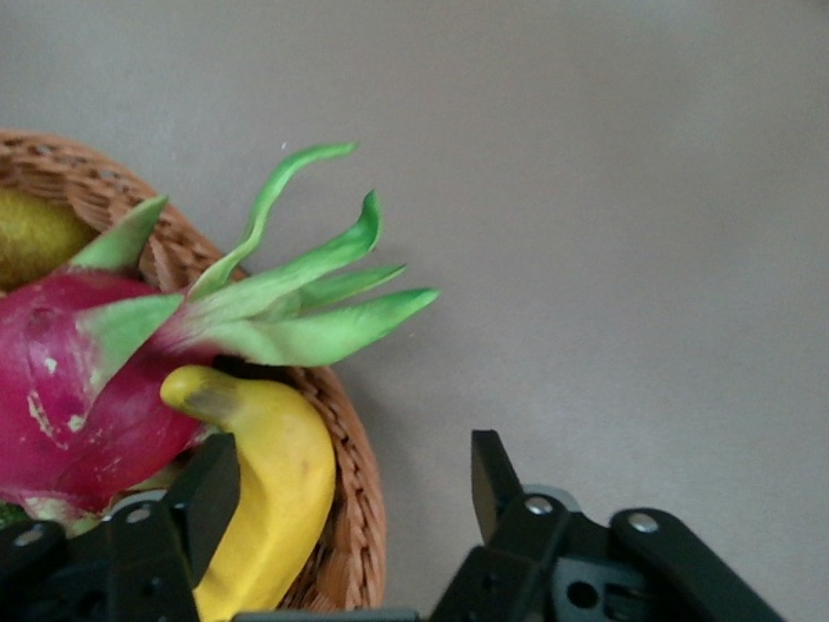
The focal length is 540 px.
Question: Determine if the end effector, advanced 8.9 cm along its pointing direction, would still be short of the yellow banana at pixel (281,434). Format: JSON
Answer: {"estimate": false}

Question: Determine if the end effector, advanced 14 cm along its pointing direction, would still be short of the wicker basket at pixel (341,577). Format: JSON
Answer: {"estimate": false}

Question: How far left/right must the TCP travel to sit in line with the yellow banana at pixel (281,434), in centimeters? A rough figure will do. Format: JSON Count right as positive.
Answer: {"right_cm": -3}

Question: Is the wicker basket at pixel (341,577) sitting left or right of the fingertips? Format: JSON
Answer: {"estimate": "left"}

